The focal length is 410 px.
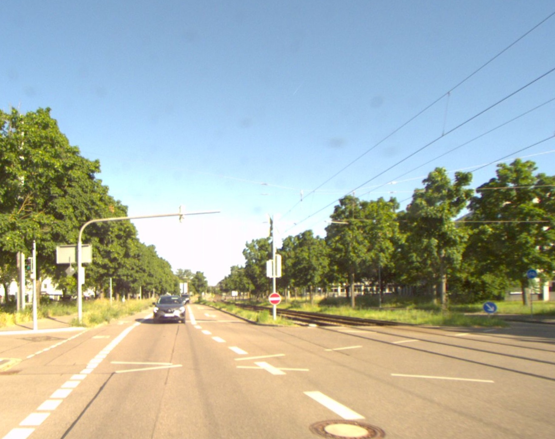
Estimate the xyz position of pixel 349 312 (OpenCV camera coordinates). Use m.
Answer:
(5.15, 7.25, 33.89)

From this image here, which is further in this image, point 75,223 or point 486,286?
point 486,286

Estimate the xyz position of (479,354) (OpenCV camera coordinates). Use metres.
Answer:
(5.09, 3.66, 12.27)

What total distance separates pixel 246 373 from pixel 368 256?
2643cm

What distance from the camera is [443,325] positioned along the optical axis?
70.6ft

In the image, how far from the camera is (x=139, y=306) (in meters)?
32.7

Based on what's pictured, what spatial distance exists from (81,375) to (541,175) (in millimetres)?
39874

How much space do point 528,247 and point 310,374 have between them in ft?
114

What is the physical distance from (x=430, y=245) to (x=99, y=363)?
19.2 m

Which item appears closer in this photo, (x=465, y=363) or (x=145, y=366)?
(x=145, y=366)

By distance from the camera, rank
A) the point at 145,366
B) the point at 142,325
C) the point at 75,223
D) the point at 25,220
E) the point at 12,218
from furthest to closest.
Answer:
the point at 75,223
the point at 142,325
the point at 25,220
the point at 12,218
the point at 145,366

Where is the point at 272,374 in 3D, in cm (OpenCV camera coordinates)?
(-14, 319, 846)

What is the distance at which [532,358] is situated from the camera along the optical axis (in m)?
11.8

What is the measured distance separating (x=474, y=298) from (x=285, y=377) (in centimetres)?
5221

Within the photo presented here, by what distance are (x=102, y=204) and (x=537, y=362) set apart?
23.3 metres

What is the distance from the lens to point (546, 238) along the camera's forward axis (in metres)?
36.5

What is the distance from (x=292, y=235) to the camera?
2282 inches

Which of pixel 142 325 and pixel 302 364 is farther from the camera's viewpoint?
pixel 142 325

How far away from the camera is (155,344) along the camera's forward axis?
12901mm

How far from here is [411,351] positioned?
1265 cm

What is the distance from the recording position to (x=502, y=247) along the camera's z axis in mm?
38685

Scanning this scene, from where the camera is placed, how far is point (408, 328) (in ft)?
67.4

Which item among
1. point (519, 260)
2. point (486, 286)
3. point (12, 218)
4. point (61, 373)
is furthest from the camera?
point (486, 286)
